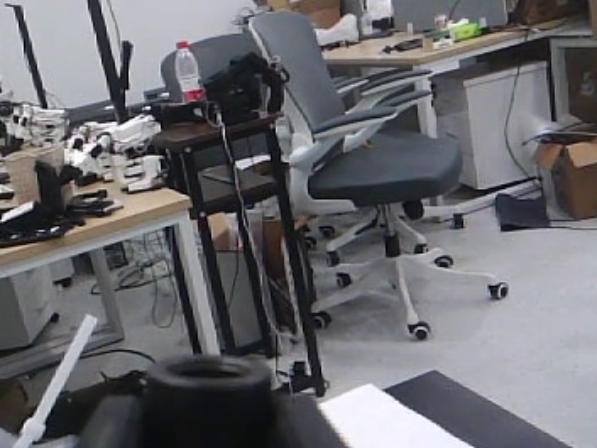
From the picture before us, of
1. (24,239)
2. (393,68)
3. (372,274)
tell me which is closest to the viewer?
(24,239)

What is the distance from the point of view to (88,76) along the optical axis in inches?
168.60

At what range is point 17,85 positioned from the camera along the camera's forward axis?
162.04 inches

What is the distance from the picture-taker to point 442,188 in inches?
106.27

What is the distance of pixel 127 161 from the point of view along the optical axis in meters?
2.102

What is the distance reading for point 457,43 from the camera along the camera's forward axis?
12.161ft

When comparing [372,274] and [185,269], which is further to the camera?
[372,274]

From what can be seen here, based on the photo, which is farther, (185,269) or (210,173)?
(210,173)

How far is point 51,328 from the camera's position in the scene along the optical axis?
333.3cm

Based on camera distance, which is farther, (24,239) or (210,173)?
(210,173)

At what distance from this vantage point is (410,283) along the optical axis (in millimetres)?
3115

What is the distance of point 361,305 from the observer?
3.025m

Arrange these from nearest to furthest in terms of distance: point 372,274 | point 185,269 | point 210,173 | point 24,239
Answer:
point 24,239 < point 185,269 < point 210,173 < point 372,274

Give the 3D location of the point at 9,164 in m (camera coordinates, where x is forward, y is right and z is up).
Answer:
(2.099, -0.752, 0.155)

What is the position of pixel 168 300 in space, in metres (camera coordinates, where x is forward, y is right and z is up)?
(3.387, -0.537, -0.315)

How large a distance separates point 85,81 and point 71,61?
0.125m

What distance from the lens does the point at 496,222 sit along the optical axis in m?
3.637

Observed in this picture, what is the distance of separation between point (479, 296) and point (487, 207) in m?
0.962

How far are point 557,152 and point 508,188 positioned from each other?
36.7cm

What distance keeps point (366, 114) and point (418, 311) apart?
0.690 m

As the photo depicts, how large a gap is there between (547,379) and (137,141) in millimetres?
1261

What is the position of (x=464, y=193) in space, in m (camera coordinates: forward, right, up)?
(3.953, 0.758, 0.140)

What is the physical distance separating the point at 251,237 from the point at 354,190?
14.88 inches
